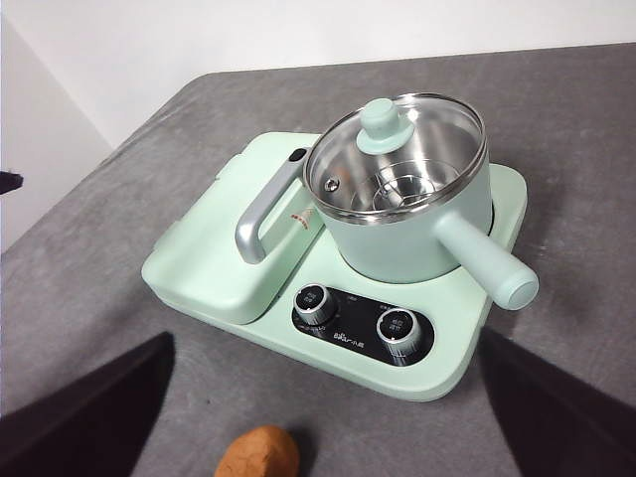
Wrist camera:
Relative to the gripper in the camera image, which side does the lid occupy, left or right?
=> right
Would nudging the lid a little to the left in the camera's view make the gap between the lid and the gripper smaller or larger?
=> smaller
